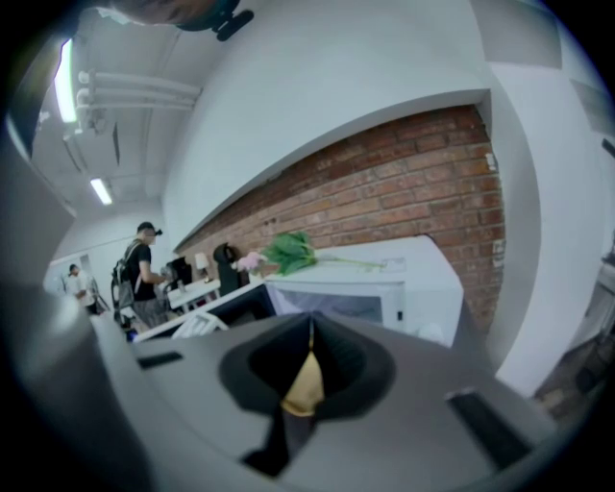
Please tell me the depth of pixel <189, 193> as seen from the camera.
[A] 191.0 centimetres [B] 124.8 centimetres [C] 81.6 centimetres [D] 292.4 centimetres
[B]
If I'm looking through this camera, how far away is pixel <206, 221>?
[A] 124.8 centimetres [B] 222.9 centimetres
[A]
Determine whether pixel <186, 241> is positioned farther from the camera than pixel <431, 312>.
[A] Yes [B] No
[A]
